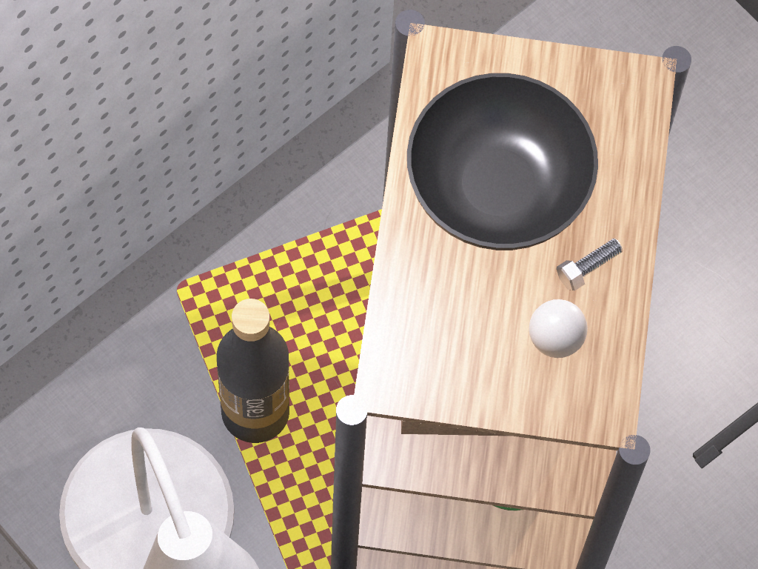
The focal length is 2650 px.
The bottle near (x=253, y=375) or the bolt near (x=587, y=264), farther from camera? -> The bottle
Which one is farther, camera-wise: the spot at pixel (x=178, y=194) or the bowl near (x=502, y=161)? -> The spot at pixel (x=178, y=194)
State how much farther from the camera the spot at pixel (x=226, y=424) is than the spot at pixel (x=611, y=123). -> Approximately 0.42 m
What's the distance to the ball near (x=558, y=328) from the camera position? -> Approximately 1.78 m
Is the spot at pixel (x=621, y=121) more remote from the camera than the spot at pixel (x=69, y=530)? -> No
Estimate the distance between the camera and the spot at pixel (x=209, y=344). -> Approximately 2.34 m
